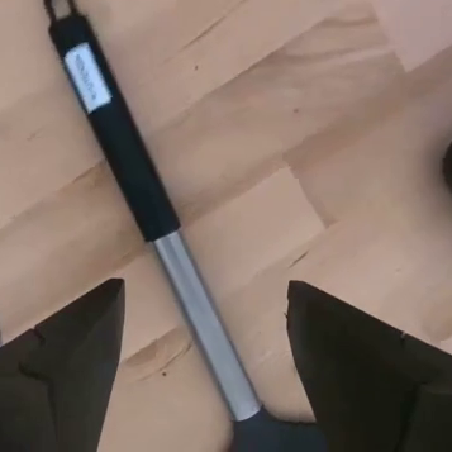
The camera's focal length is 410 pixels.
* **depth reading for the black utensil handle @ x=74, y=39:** 18.1 cm
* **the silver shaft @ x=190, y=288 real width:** 1.5 cm
